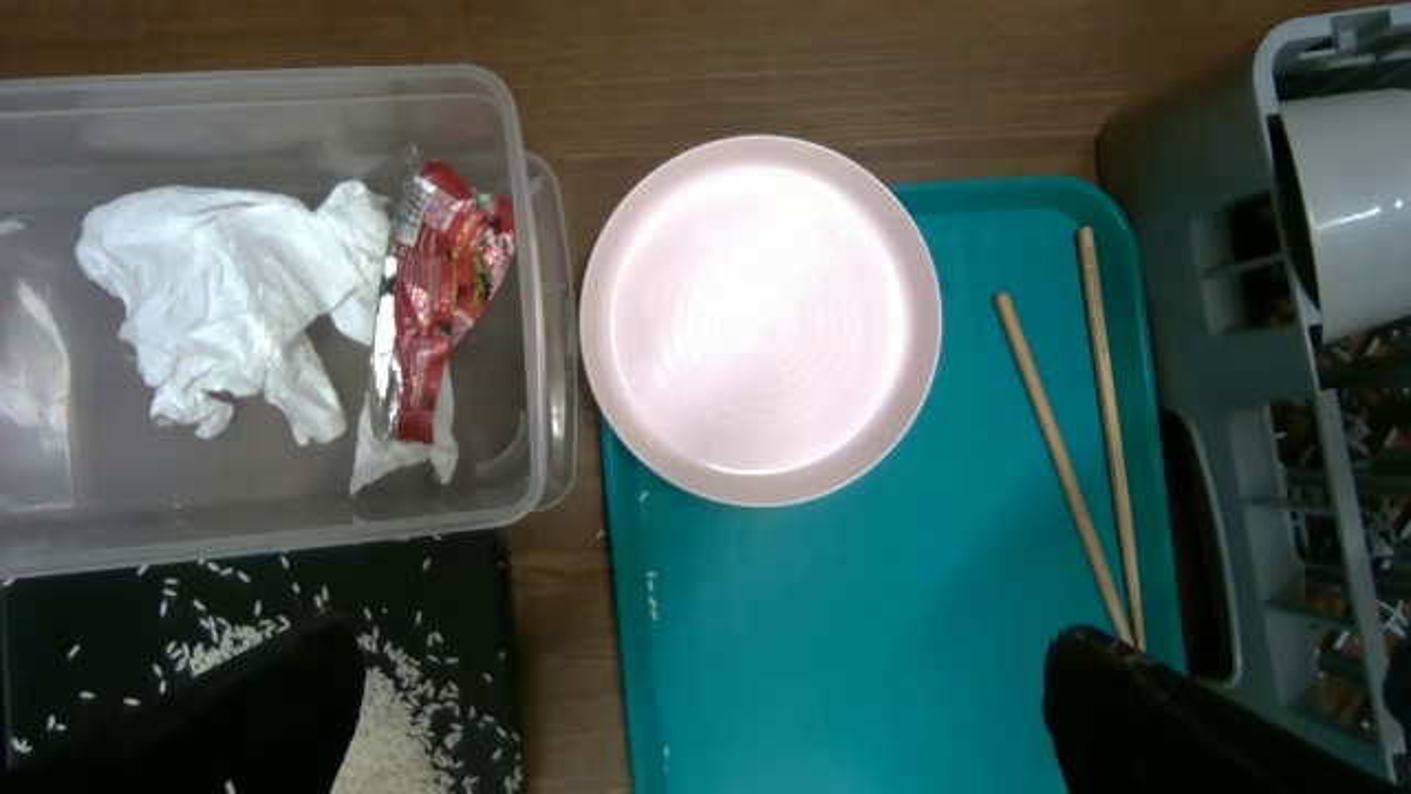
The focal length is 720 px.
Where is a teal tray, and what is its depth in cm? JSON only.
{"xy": [834, 658], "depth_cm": 39.1}
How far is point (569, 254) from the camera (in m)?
0.39
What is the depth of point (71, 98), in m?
0.28
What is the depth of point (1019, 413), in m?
0.40
